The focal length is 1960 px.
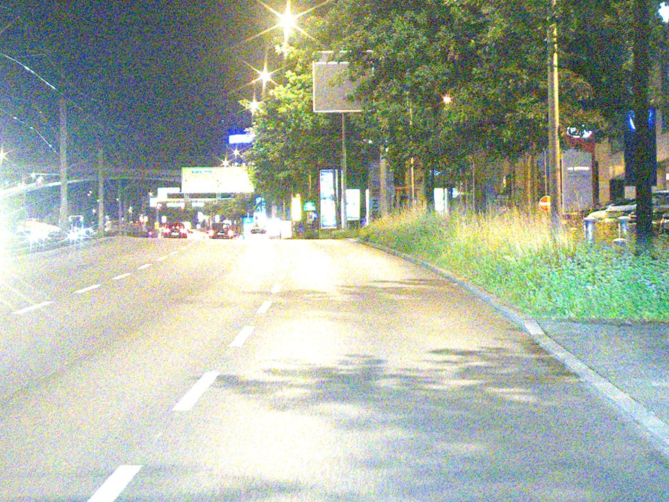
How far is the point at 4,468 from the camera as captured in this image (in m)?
11.2

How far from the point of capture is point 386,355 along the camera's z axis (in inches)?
752

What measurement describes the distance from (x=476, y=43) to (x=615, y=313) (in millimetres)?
24107

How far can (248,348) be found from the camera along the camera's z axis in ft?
65.3

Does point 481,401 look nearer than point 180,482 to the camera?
No

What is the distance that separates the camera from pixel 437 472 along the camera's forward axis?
1096 cm

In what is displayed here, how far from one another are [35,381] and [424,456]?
5598 mm

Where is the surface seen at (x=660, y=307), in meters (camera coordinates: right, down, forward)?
(3.59, 0.62, 21.52)

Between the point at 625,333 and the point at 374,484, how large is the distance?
10511 millimetres

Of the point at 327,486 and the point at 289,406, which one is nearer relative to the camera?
the point at 327,486

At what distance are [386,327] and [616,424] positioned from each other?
32.1ft

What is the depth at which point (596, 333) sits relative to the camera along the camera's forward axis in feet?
68.3

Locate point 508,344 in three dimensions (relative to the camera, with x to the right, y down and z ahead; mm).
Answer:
(1816, 969, 20413)

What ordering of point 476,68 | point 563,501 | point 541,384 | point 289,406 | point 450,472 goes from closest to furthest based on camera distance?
1. point 563,501
2. point 450,472
3. point 289,406
4. point 541,384
5. point 476,68

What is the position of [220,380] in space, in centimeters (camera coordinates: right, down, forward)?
(-97, 109, 1662)

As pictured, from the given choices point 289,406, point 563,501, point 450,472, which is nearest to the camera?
point 563,501

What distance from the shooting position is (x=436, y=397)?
1511 cm

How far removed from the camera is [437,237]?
52642 mm

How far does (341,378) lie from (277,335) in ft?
16.3

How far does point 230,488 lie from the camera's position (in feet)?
34.4

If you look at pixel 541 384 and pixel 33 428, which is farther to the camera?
pixel 541 384

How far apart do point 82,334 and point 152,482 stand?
11.2m

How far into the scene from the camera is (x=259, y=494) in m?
10.2
